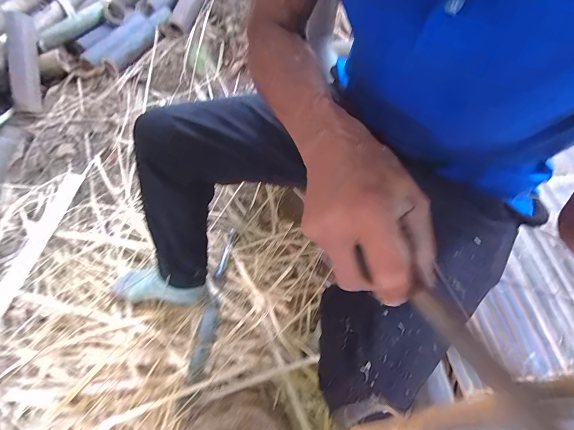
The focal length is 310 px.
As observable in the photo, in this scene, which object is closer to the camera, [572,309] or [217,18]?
[572,309]

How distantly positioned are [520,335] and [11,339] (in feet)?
3.375

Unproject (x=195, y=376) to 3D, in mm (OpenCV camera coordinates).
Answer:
(-199, 351, 659)

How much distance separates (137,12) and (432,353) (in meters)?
1.520

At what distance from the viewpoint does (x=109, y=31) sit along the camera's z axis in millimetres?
1187

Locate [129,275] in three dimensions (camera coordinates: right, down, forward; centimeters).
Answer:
(-41.5, 16.0, 80.3)

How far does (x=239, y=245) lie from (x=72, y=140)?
0.681 metres

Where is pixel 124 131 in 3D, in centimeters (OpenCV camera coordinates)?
(-53.1, -27.0, 100.1)

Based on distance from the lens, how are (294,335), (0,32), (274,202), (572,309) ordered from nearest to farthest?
1. (572,309)
2. (294,335)
3. (274,202)
4. (0,32)

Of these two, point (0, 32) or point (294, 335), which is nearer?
point (294, 335)

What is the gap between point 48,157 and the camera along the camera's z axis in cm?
98.4

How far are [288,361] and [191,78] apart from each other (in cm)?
100.3

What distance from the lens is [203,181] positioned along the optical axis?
60.6cm

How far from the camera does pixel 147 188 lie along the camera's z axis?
569mm

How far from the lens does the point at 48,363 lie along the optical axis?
697 mm

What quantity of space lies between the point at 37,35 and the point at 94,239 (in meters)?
0.831

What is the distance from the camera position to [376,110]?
0.328 metres

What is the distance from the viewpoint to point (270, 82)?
1.070 ft

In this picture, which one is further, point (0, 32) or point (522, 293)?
point (0, 32)

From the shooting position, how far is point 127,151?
996 mm

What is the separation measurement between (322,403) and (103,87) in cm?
124.6

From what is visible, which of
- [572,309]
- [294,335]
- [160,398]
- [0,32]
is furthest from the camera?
[0,32]

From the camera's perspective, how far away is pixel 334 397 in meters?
0.343
